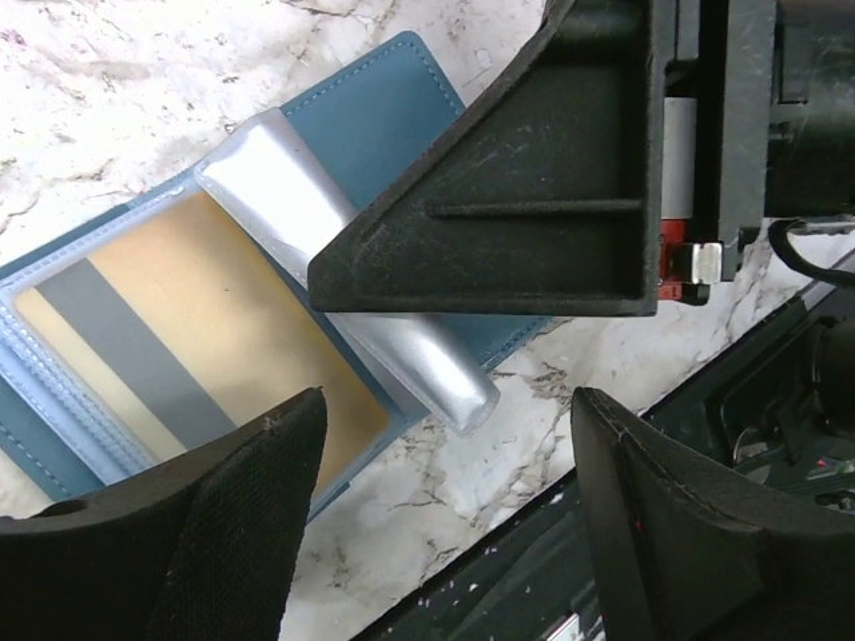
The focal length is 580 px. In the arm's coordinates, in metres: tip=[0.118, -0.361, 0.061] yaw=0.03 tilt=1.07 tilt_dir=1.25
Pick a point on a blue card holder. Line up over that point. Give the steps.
Blue card holder: at (377, 112)
Where the gripper would land: (433, 399)
Error right in the image ≈ -0.001 m
Error up in the image ≈ 0.096 m
Image right, in the arm's axes = (cos(yaw), sin(yaw)) = (cos(0.03), sin(0.03)) = (1.000, 0.030)
Image up, in the arm's axes = (-sin(yaw), cos(yaw)) = (-0.030, 1.000)
Move = error right · image right + error up · image up = -0.001 · (1.000, 0.030) + 0.096 · (-0.030, 1.000) = (-0.004, 0.096) m
New position = tip + move = (0.118, -0.361) + (-0.004, 0.096) = (0.114, -0.265) m
Length of the move = √((-0.004)² + 0.096²) = 0.096 m
Lined up already (within 0.02 m)? 0.096 ≥ 0.02, so no
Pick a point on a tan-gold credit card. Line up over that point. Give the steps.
Tan-gold credit card: at (168, 317)
Where the gripper would land: (433, 399)
Error right in the image ≈ -0.061 m
Error up in the image ≈ 0.024 m
Image right, in the arm's axes = (cos(yaw), sin(yaw)) = (cos(0.03), sin(0.03)) = (1.000, 0.030)
Image up, in the arm's axes = (-sin(yaw), cos(yaw)) = (-0.030, 1.000)
Move = error right · image right + error up · image up = -0.061 · (1.000, 0.030) + 0.024 · (-0.030, 1.000) = (-0.062, 0.022) m
New position = tip + move = (0.118, -0.361) + (-0.062, 0.022) = (0.056, -0.339) m
Length of the move = √((-0.062)² + 0.022²) = 0.066 m
Lined up already (within 0.02 m)? 0.066 ≥ 0.02, so no
